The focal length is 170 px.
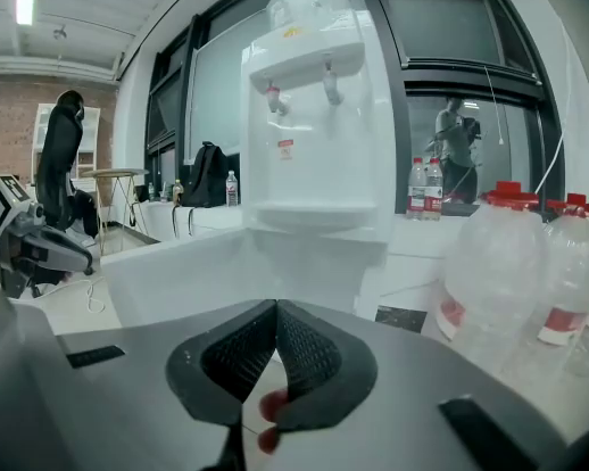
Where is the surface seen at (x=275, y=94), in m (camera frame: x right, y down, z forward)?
(-0.029, -0.258, 0.255)

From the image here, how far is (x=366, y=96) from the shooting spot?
8.89 inches

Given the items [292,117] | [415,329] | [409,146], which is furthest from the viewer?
[409,146]

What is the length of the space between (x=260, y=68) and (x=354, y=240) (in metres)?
0.39

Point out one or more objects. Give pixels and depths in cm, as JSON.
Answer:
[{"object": "dispenser", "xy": [315, 101], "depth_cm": 27.2}]

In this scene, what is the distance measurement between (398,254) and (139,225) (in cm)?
211.1

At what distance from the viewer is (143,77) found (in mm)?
1180

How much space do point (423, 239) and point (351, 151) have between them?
0.40 m

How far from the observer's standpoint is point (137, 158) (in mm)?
1481

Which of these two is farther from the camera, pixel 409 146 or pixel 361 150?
pixel 409 146

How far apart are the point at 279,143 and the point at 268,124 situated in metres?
0.05

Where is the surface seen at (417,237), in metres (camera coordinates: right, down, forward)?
(0.385, 0.013, 0.485)

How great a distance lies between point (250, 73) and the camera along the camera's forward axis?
10.57 inches

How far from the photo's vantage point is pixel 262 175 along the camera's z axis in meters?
0.34

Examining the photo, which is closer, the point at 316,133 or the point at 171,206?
the point at 316,133

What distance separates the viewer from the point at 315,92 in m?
0.27

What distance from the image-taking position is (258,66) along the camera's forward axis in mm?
256

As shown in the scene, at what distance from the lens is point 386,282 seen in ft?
1.80
